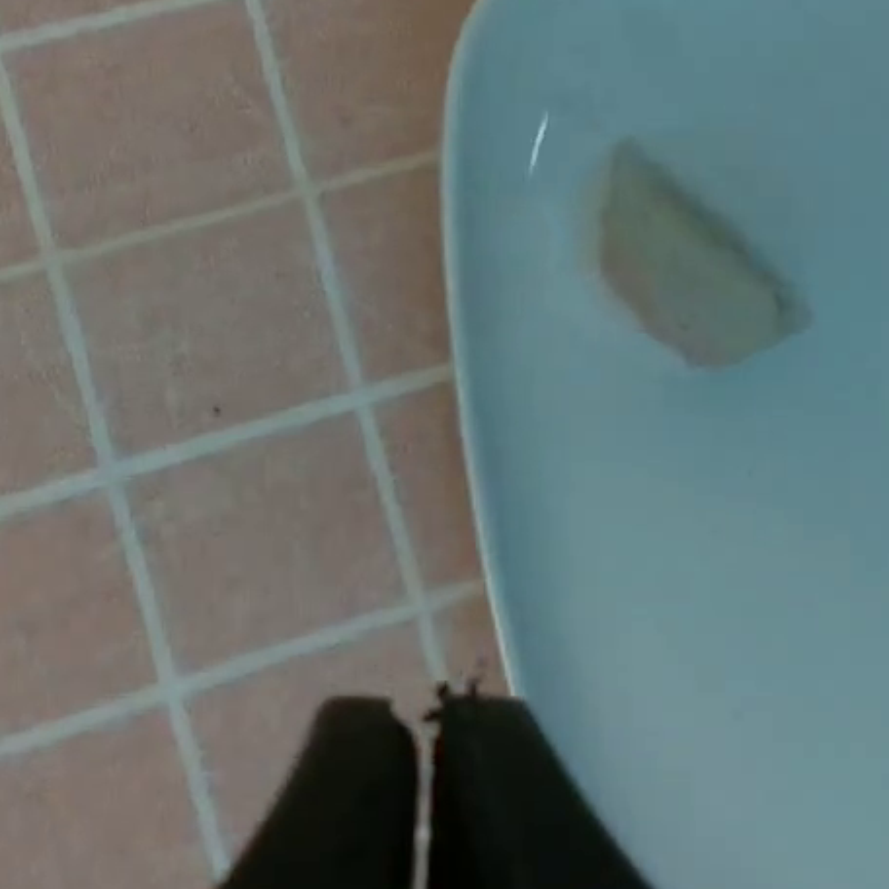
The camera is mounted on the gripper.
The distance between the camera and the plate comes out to 34 centimeters.
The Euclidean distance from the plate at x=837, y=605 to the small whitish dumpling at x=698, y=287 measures 7 centimeters.
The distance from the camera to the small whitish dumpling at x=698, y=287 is 33 centimeters.
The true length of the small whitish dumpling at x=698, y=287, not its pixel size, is 4 centimeters.
